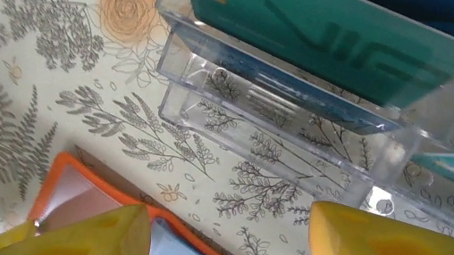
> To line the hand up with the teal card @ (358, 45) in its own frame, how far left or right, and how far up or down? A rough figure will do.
Right: 4 centimeters / up: 4 centimeters
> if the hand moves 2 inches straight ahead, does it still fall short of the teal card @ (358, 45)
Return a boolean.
False
